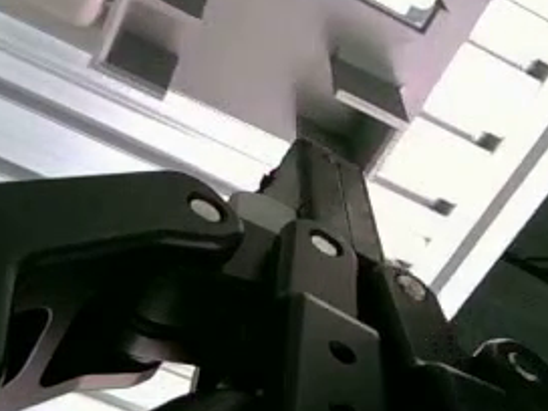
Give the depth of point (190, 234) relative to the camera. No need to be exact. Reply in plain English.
Looking through the camera, point (190, 234) is about 0.11 m away.

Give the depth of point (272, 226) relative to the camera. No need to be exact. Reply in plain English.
Looking through the camera, point (272, 226) is about 0.13 m away.

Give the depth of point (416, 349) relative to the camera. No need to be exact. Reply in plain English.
Looking through the camera, point (416, 349) is about 0.11 m away.

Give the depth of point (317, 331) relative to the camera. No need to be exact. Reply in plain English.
Looking through the camera, point (317, 331) is about 0.10 m away.

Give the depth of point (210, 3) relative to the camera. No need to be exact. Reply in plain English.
Looking through the camera, point (210, 3) is about 0.34 m away.

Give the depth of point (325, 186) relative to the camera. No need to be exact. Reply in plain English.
Looking through the camera, point (325, 186) is about 0.15 m away.

